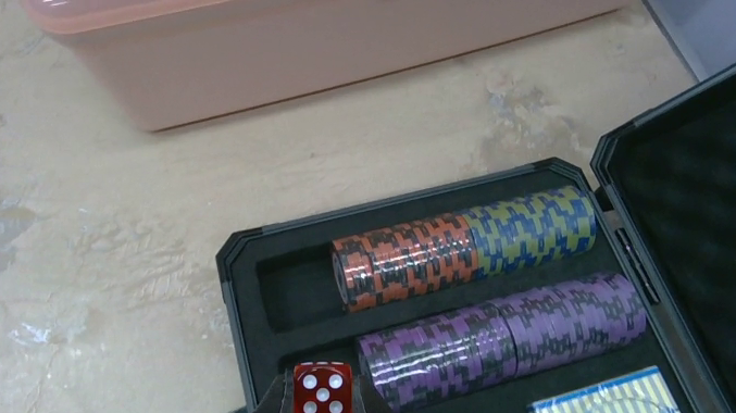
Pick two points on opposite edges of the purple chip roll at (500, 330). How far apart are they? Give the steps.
Real size ≈ 3.7 cm
Edge pixels: (492, 300), (514, 379)
Apparent size = √((514 − 492)² + (379 − 300)²) = 82 px
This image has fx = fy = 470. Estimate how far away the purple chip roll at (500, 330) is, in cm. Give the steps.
Distance from the camera = focal length × real size ÷ apparent size = 470 × 3.7 ÷ 82 = 21.2 cm
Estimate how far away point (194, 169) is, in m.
0.32
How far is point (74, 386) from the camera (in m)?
0.27
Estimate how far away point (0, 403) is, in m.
0.27
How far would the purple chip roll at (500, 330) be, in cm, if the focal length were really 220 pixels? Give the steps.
Distance from the camera = focal length × real size ÷ apparent size = 220 × 3.7 ÷ 82 = 9.9 cm
